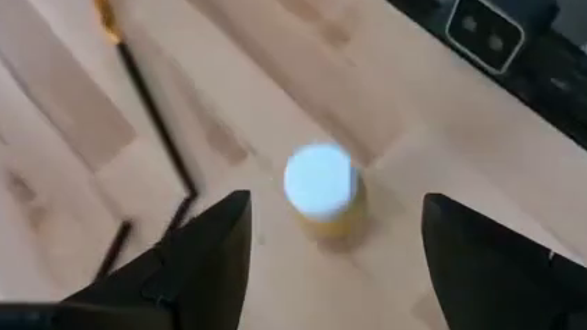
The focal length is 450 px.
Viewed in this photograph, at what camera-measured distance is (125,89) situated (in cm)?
31.2

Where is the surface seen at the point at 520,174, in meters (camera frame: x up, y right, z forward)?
(-0.005, 0.130, 0.256)

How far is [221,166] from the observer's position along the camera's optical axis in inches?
11.21

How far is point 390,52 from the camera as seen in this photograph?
29.2 cm

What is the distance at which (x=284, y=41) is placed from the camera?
306 millimetres

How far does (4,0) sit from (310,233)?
31.1 cm

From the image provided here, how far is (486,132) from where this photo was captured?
266mm

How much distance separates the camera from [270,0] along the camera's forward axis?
31.8 centimetres

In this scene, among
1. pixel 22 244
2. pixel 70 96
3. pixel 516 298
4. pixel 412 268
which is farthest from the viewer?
pixel 70 96

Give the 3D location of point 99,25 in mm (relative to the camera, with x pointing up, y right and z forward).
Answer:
(104, -146, 334)

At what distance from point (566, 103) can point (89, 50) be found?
321 millimetres

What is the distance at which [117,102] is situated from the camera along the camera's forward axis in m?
0.310

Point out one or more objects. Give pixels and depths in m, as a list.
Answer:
- yellow bottle [324,190]: 0.171 m

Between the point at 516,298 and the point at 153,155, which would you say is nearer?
the point at 516,298

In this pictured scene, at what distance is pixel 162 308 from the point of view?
0.194 ft

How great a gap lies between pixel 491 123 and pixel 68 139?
0.275m

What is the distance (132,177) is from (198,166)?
4.4 centimetres
